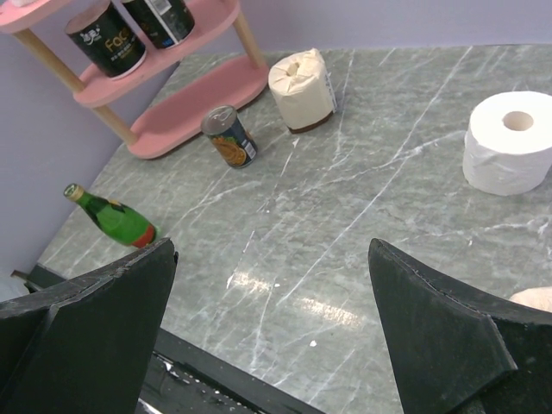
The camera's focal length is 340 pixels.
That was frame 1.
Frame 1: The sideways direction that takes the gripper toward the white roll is right.
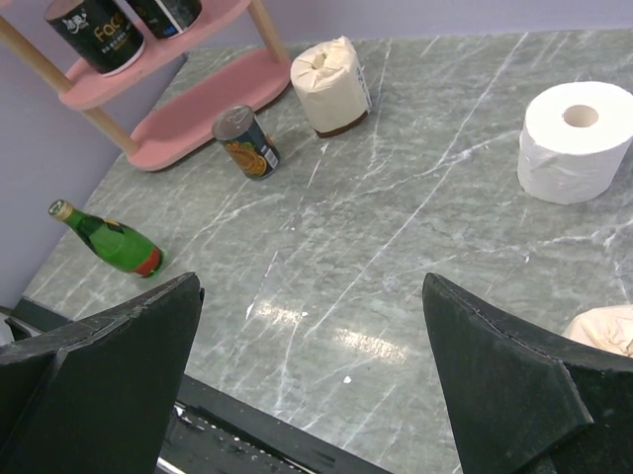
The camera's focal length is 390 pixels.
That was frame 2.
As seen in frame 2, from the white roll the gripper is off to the left.
